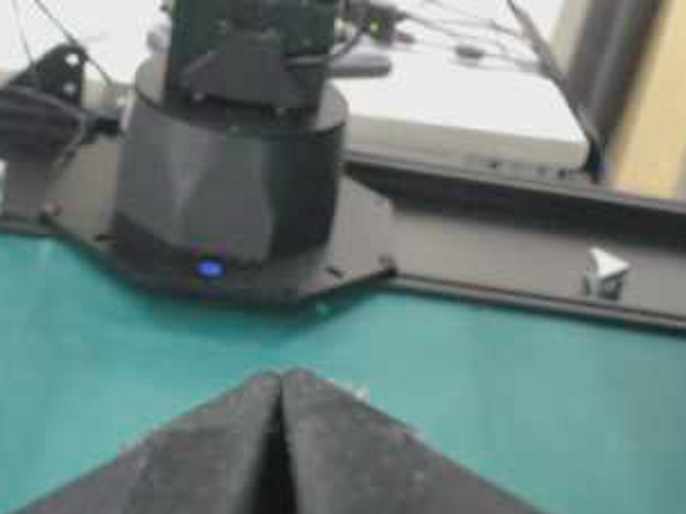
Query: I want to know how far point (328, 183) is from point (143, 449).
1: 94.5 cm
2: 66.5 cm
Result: 2: 66.5 cm
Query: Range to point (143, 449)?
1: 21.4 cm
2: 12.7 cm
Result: 2: 12.7 cm
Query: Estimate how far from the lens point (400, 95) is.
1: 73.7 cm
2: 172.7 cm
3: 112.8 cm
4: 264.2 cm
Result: 3: 112.8 cm
